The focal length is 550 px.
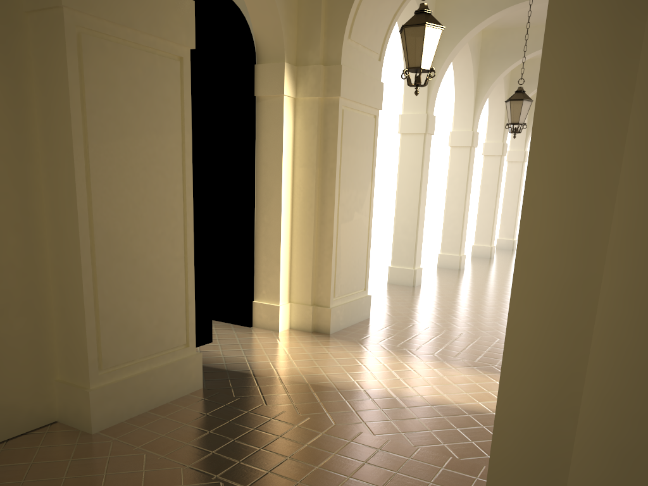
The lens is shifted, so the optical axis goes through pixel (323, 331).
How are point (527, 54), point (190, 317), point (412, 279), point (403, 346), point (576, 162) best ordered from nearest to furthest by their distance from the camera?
point (576, 162), point (190, 317), point (403, 346), point (412, 279), point (527, 54)

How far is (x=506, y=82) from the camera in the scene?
1831cm

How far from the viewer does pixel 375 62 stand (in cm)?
885

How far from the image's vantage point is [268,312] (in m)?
8.96

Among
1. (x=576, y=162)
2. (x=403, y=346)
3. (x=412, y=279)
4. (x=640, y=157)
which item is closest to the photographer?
(x=640, y=157)

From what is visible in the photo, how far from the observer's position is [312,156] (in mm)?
8380

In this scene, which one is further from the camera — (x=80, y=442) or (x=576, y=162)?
(x=80, y=442)

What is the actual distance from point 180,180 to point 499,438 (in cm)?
408

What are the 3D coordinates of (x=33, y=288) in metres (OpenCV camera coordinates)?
(-2.58, -0.38, 4.94)

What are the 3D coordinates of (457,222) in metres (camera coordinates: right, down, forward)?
(4.01, -3.26, 16.59)

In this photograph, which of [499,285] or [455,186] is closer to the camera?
[499,285]

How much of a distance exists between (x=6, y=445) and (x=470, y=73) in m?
14.8

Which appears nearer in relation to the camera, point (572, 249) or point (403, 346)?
point (572, 249)

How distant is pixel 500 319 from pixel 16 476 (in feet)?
28.1

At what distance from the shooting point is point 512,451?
321 centimetres

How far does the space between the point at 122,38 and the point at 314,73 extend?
12.6 ft

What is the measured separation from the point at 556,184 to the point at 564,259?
384 mm

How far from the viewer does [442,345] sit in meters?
8.59

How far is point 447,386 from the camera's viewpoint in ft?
22.2

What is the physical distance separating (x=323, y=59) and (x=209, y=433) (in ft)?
19.0

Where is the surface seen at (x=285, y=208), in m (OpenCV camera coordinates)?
(-0.59, -1.90, 8.58)

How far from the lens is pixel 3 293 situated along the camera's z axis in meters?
4.71

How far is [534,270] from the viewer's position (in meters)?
2.95
